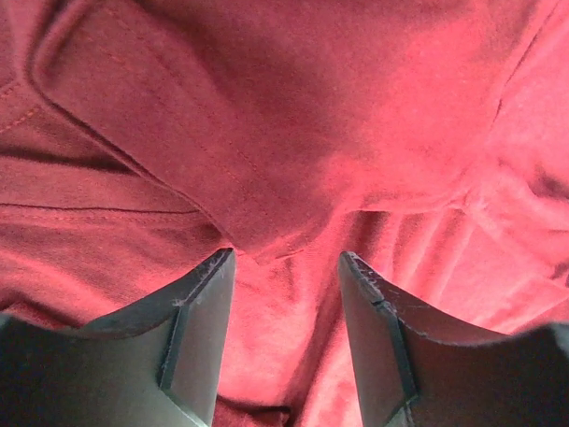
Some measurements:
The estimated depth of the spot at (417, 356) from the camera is 6cm.
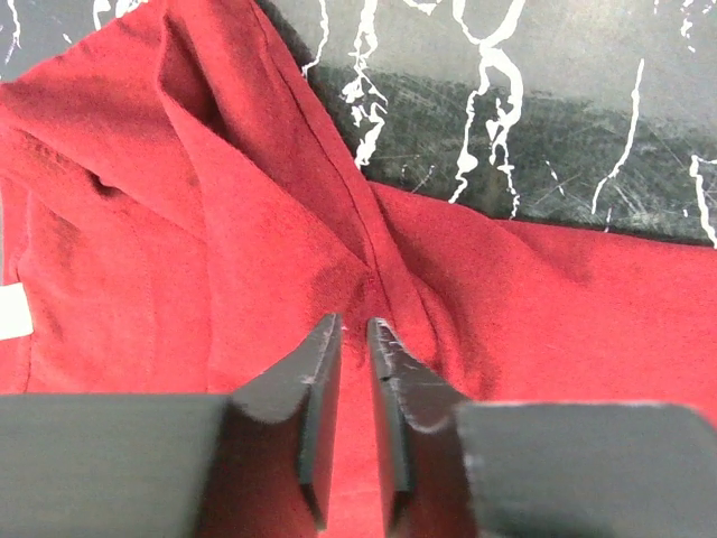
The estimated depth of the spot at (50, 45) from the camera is 20cm.
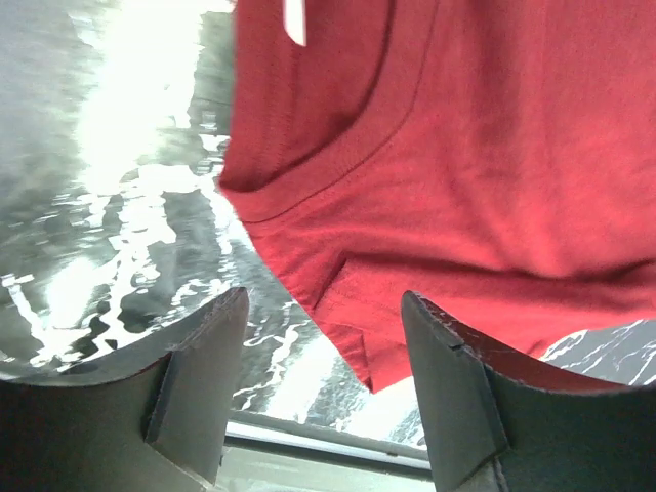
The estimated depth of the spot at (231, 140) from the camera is 18cm.
